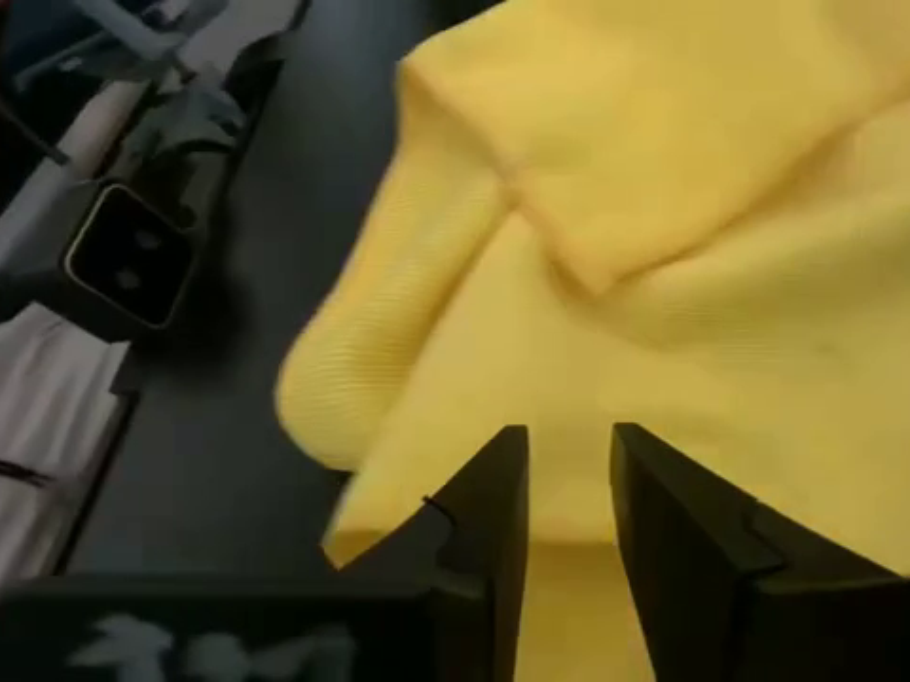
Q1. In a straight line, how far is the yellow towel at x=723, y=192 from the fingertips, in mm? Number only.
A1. 98

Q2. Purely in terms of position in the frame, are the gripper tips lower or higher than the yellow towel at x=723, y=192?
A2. lower

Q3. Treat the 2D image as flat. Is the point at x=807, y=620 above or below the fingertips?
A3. below

